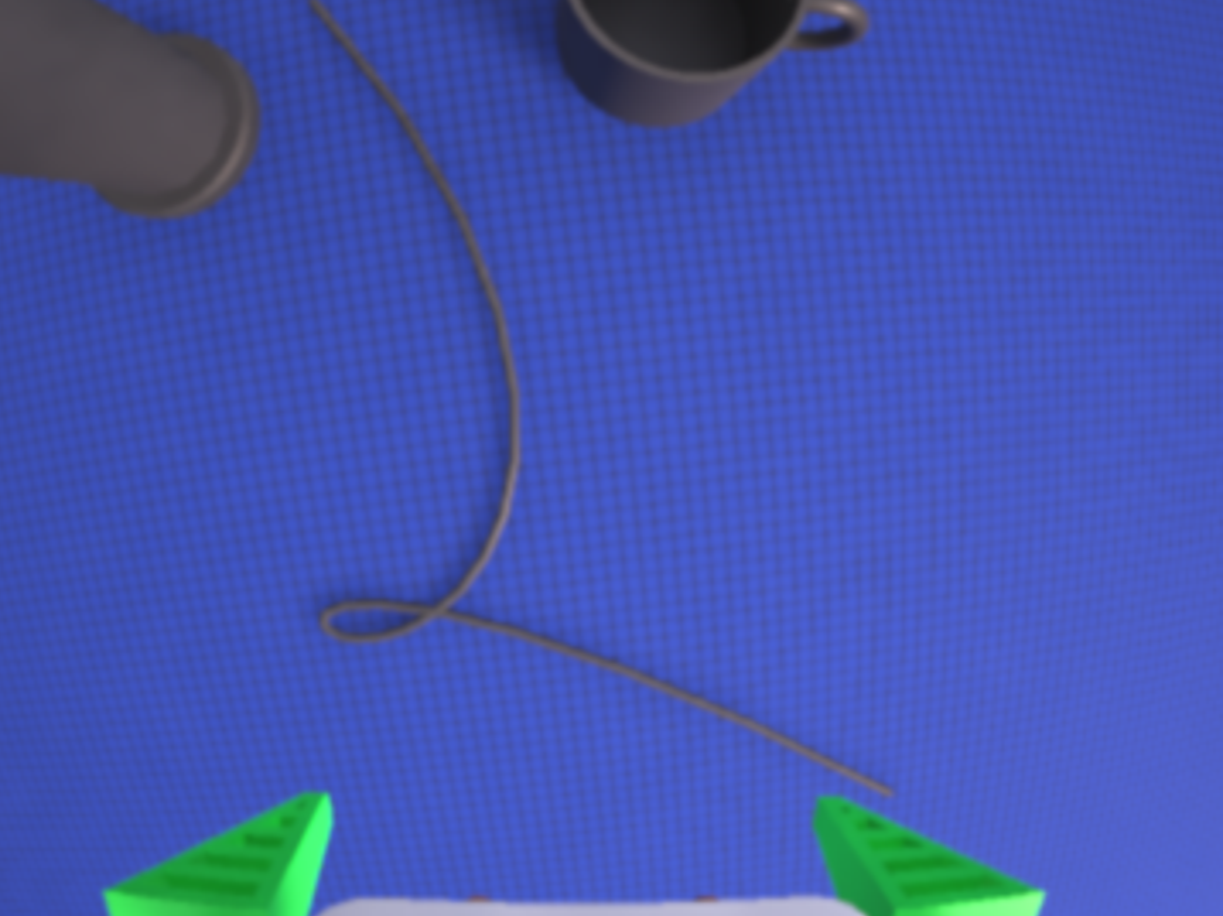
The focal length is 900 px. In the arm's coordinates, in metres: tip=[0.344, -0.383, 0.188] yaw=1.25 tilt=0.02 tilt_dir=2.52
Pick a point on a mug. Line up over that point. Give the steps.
Mug: pixel (684, 1)
Going straight down, the gripper lands at: (550, 511)
Error right in the image ≈ 0.058 m
Error up in the image ≈ 0.244 m
Image right, in the arm's axes = (cos(yaw), sin(yaw)) = (cos(1.25), sin(1.25)) = (0.315, 0.949)
Image up, in the arm's axes = (-sin(yaw), cos(yaw)) = (-0.949, 0.315)
Move = error right × image right + error up × image up = 0.058 × (0.315, 0.949) + 0.244 × (-0.949, 0.315) = (-0.213, 0.132) m
Goal = tip + move = (0.344, -0.383) + (-0.213, 0.132) = (0.131, -0.251) m
Length of the move = √((-0.213)² + 0.132²) = 0.251 m
Already lined up (within 0.02 m)? 0.251 ≥ 0.02, so no
